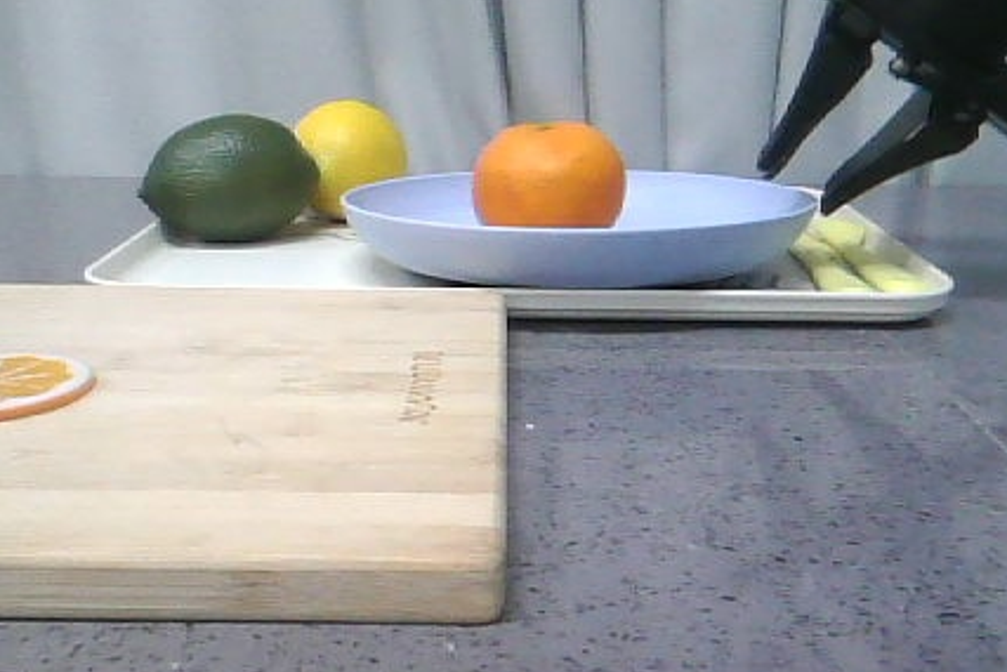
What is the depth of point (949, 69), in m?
0.467
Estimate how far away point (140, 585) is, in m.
0.262
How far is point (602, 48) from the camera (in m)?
0.791
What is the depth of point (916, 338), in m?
0.484
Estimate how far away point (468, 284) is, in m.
0.481
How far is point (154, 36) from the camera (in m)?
0.819
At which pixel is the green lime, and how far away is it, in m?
(234, 178), 0.585 m
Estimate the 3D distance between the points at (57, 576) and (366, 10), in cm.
67.5
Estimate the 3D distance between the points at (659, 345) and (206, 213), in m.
0.250
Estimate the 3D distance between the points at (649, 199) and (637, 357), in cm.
19.5
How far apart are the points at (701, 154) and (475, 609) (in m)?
0.636
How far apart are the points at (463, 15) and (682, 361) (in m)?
0.408
